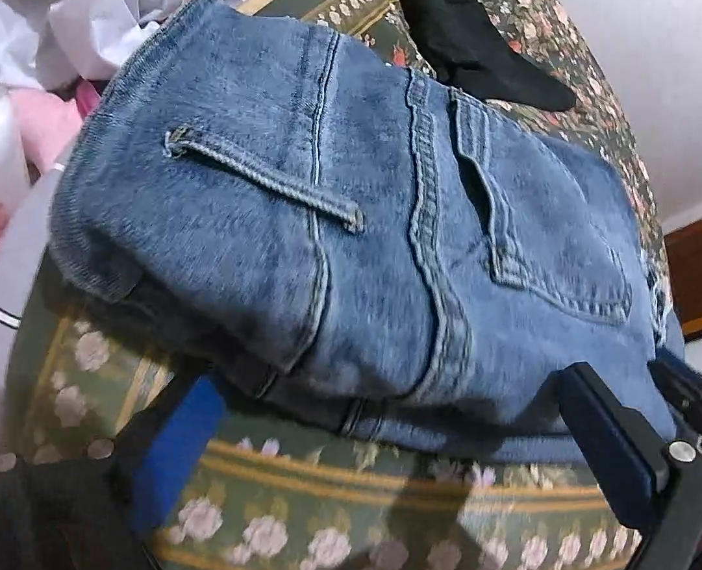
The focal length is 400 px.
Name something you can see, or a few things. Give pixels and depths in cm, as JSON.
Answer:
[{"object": "bedspread", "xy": [392, 536], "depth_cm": 9.8}, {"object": "jeans", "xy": [340, 224], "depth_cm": 10.9}]

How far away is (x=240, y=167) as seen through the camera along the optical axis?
10.0cm

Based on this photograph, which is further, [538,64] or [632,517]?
[538,64]

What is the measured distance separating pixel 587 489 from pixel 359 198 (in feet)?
0.472

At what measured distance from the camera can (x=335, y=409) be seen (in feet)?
0.364

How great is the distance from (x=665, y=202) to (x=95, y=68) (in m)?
2.737

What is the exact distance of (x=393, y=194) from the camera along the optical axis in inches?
4.97

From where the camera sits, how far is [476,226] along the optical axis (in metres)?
0.140

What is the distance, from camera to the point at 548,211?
178 millimetres

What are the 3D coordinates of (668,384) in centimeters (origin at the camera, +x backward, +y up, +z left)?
(-18.1, -6.6, -19.0)

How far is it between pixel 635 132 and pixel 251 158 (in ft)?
7.194

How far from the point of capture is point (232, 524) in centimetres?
8.7

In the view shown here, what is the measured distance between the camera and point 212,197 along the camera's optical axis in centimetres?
9.4

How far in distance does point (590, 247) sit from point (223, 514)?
201 millimetres

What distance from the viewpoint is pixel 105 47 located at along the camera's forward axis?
0.665 feet

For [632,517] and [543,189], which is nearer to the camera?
[632,517]

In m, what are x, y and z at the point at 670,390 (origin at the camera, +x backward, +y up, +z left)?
(-0.179, -0.070, -0.190)

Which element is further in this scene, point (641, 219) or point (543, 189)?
point (641, 219)
